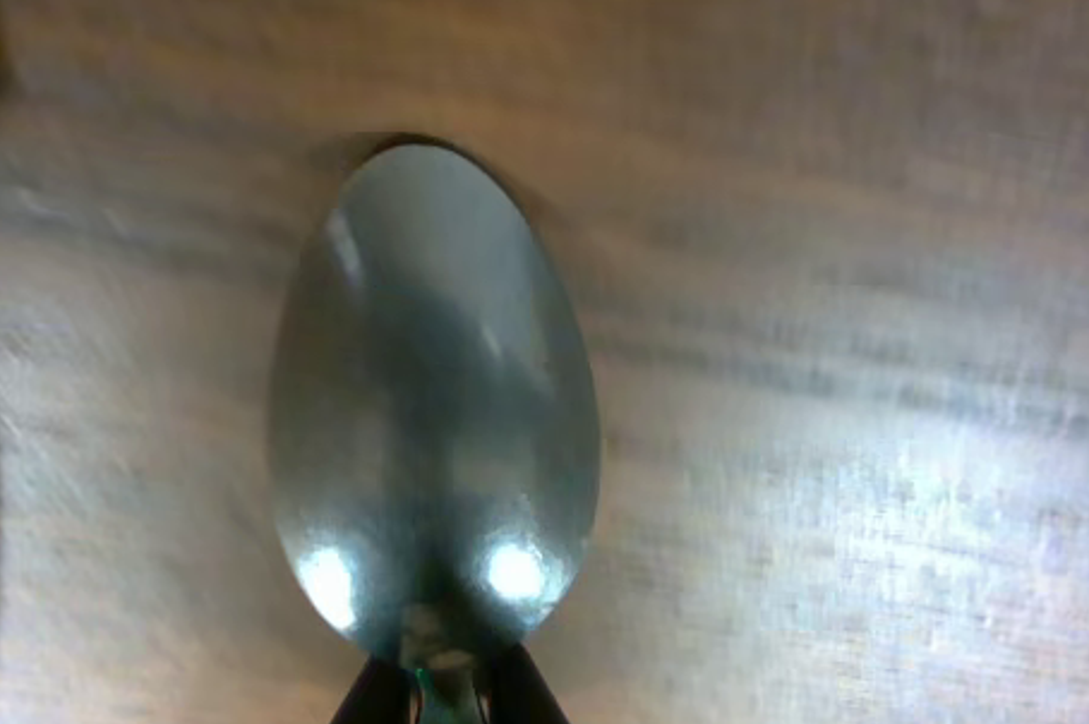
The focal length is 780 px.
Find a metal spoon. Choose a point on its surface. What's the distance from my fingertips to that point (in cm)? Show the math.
Where the fingertips would meet: pixel (448, 687), depth ≈ 9.5 cm
Metal spoon: pixel (435, 401), depth ≈ 7.0 cm
Ahead = object depth - fingertip depth = 7.0 - 9.5 = -2.5 cm
Right of the fingertips ≈ -0.1 cm
Down from the fingertips ≈ -3.5 cm
Distance = √(ahead² + right² + down²) = √((-2.5)² + (-0.1)² + (-3.5)²) = 4.3 cm
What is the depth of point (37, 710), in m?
0.104
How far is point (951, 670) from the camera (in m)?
0.096
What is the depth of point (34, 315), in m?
0.072
